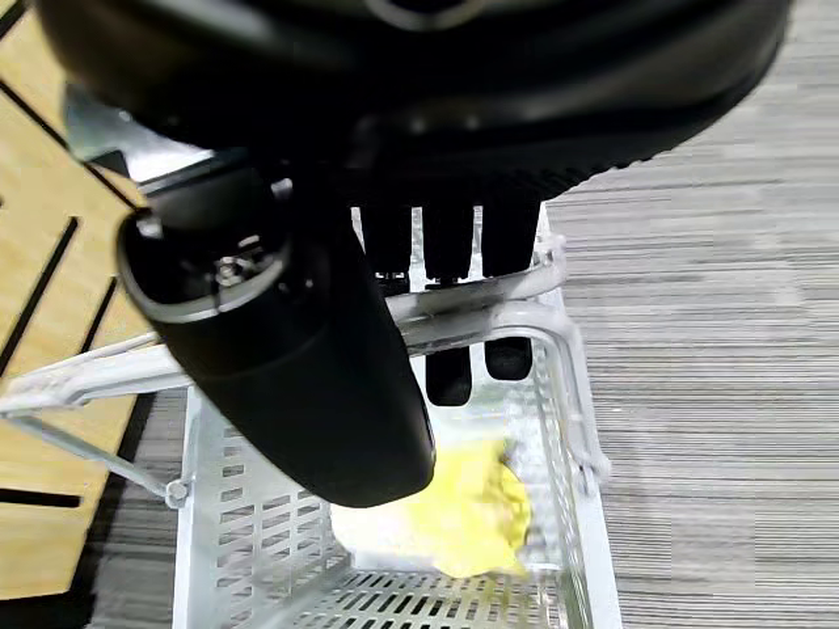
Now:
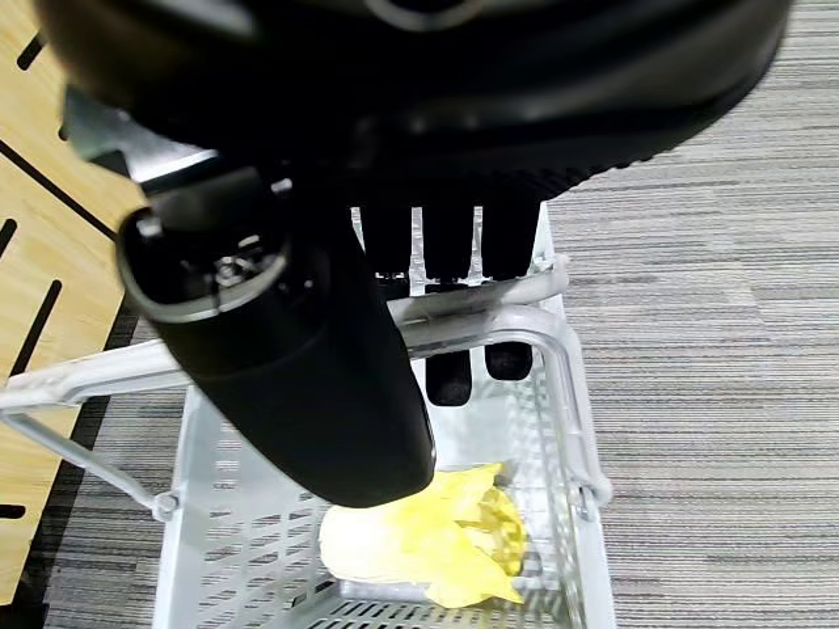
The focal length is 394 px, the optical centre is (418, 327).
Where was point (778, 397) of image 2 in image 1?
[826, 398]
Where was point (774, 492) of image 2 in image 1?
[823, 493]
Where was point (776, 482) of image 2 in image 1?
[826, 483]
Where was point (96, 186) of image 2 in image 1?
hidden
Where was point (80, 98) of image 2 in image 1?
on the gripper
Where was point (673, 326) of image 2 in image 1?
[718, 326]
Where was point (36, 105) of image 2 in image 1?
hidden
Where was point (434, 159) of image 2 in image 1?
on the gripper
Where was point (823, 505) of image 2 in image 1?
out of view
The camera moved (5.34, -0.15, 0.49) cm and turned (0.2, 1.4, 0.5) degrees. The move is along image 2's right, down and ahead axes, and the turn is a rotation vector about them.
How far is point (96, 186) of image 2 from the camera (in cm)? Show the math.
Same point in image 1: hidden, so can't triangulate
Depth by eye ≈ 68.2 cm
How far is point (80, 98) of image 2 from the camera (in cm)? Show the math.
Same point in image 1: it moves with the camera, so can't triangulate
Depth by eye ≈ 5.1 cm
